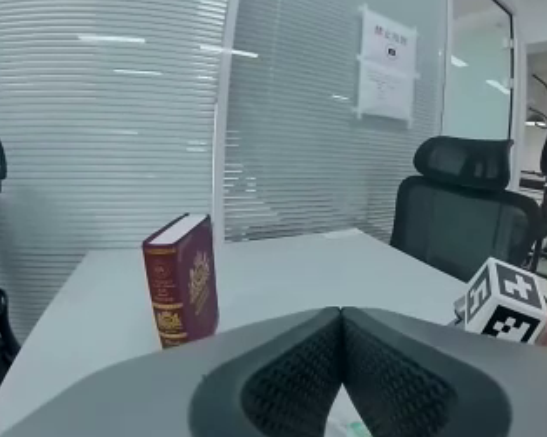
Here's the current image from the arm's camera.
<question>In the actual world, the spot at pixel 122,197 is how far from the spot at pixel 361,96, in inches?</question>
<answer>37.3 inches.</answer>
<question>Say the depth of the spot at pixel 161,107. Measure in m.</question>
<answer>0.790 meters.</answer>
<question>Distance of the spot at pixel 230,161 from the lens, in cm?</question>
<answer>89.8 centimeters.</answer>
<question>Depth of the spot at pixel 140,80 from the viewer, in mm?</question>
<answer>749 millimeters.</answer>
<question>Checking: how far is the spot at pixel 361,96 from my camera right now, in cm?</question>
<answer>94.9 centimeters.</answer>
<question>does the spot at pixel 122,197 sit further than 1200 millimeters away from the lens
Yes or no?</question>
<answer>No.</answer>
